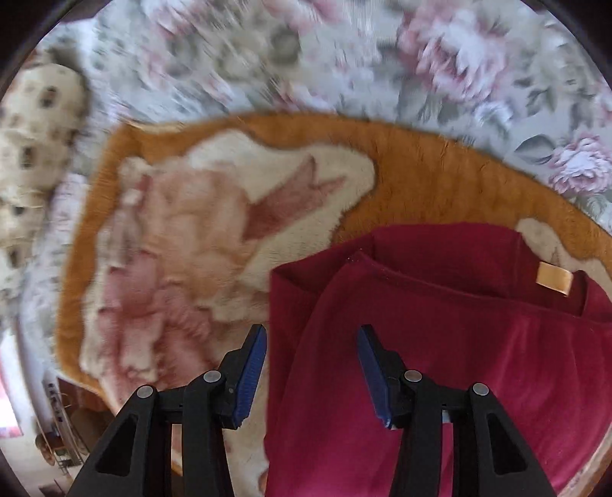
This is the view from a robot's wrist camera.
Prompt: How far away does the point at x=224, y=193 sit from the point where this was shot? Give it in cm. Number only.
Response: 20.1

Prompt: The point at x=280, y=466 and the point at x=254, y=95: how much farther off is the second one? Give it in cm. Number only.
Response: 6.8

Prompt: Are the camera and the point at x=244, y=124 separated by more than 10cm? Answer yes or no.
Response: Yes

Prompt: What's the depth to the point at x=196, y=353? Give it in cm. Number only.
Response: 18.6

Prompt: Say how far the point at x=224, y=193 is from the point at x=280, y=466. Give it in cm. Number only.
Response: 22.5

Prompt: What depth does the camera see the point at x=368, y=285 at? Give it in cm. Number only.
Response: 13.5

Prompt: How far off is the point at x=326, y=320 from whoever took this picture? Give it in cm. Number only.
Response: 13.5

